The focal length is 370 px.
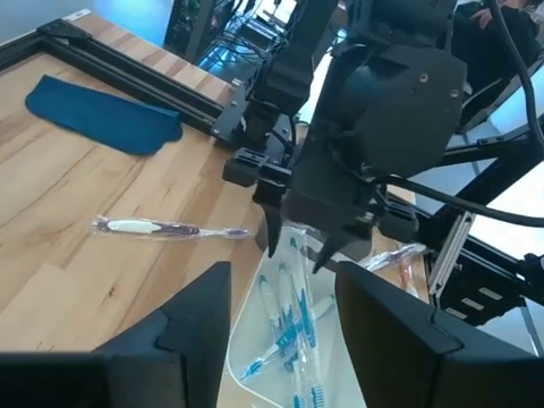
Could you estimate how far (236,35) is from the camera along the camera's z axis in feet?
8.389

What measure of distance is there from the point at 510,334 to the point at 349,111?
2.295 meters

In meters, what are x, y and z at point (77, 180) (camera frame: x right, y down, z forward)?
(-0.240, -0.029, 0.442)

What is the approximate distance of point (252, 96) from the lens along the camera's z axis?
1.833 ft

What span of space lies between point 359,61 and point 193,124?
381 millimetres

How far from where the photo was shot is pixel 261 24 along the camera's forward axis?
2.651 m

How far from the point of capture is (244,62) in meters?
2.425

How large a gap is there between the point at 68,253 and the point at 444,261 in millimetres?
547

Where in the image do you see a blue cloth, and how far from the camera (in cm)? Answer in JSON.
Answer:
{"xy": [102, 113], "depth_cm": 53.0}

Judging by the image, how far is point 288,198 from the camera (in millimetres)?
286

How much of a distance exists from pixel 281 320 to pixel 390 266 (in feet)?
0.809

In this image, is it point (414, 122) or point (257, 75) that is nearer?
point (414, 122)

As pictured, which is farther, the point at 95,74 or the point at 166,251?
the point at 95,74

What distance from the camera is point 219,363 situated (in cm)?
8.3

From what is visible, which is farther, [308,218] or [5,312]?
[5,312]

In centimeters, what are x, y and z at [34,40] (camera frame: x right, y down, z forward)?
(-37.0, -25.5, 55.2)

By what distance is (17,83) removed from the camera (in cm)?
50.4

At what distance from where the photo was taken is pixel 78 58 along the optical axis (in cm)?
57.3
